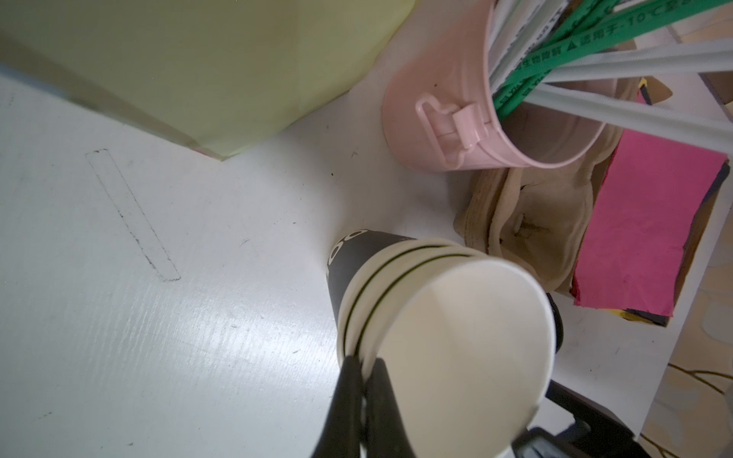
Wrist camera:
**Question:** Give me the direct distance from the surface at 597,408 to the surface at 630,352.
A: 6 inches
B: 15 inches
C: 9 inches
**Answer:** B

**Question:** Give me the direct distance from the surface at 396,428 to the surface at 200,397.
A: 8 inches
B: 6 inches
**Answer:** A

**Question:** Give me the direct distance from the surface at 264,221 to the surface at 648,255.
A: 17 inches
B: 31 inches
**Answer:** A

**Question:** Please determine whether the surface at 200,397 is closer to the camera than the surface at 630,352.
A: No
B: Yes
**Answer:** B

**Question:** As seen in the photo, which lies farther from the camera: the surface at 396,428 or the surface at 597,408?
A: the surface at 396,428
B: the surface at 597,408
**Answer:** B

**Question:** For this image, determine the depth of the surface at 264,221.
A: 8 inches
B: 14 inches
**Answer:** A

